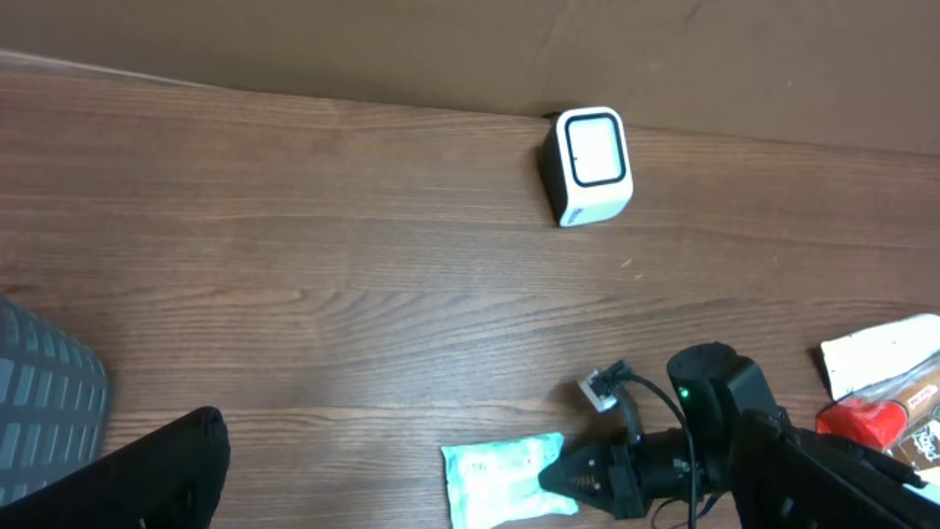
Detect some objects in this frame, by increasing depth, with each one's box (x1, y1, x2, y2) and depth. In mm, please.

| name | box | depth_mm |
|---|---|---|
| gray plastic basket | [0, 297, 112, 507] | 345 |
| red plastic package | [817, 356, 940, 451] | 533 |
| white black cube | [539, 107, 633, 228] | 560 |

